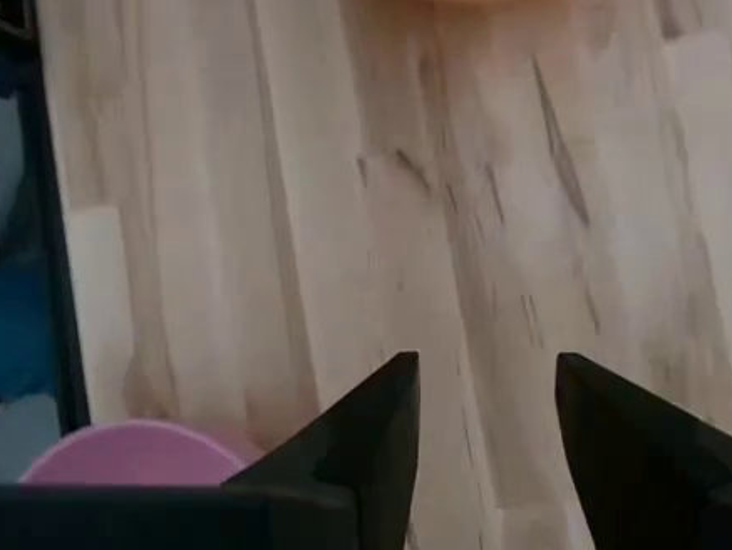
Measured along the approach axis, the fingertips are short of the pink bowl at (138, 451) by 11.6 centimeters.
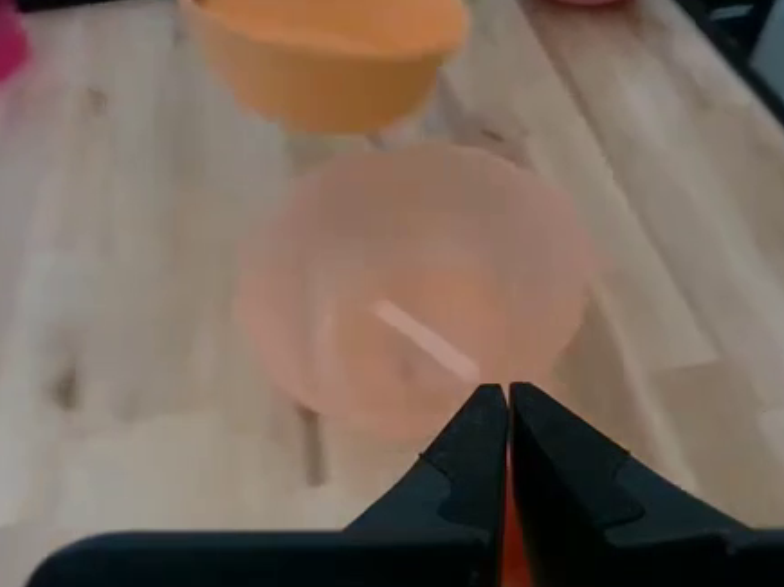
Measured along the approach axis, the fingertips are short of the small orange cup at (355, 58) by 20.6 centimeters.
